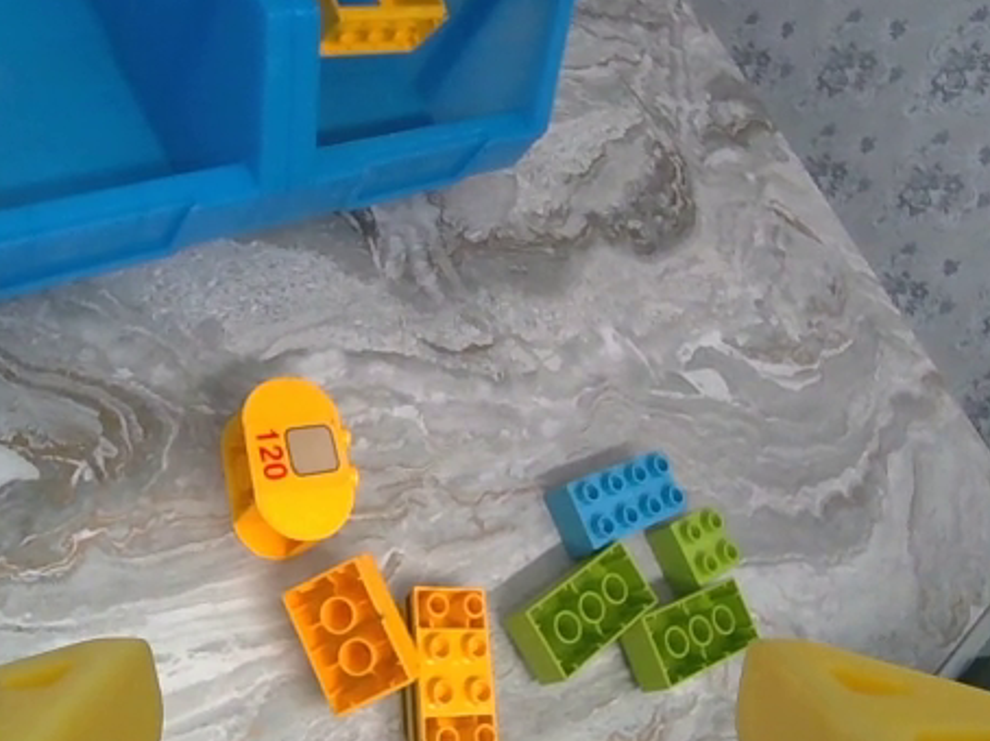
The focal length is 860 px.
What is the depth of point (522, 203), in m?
0.48
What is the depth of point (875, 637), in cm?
46.4
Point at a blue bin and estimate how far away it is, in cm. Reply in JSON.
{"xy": [55, 75], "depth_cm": 36.7}
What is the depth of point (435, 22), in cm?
36.7
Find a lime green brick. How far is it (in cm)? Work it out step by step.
Location: (602, 598)
Opposite edges: (560, 585), (604, 645)
Size in the image = √((604 - 560)² + (645 - 585)²) = 74 px
Actual size ≈ 3.0 cm
Distance from the camera = focal length × actual size / size in the image = 860 × 3.0 / 74 = 34.9 cm
